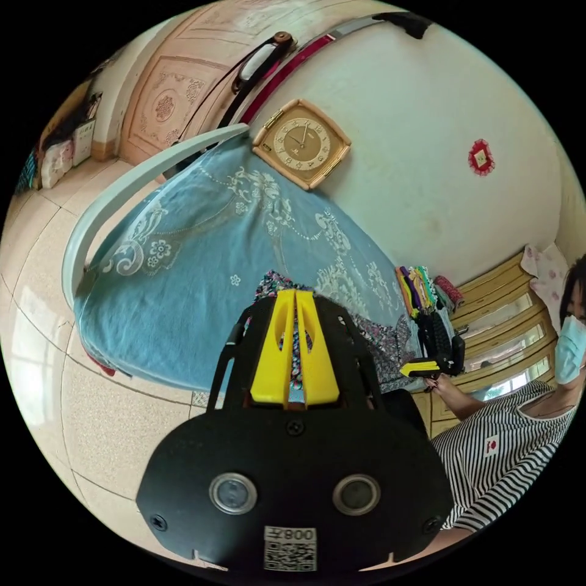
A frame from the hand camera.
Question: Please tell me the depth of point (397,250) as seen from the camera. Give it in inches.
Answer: 53.3 inches.

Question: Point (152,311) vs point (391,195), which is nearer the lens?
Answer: Point (152,311).

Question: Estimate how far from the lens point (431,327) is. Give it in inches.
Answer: 41.2 inches.

